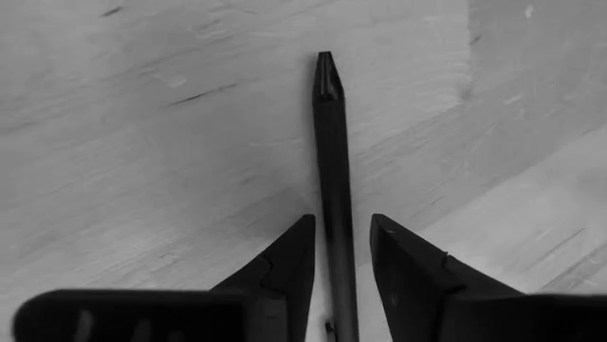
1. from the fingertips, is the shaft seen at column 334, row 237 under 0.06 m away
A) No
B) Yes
B)
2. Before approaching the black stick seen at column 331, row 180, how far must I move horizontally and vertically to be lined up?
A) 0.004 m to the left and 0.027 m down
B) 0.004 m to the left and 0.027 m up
B)
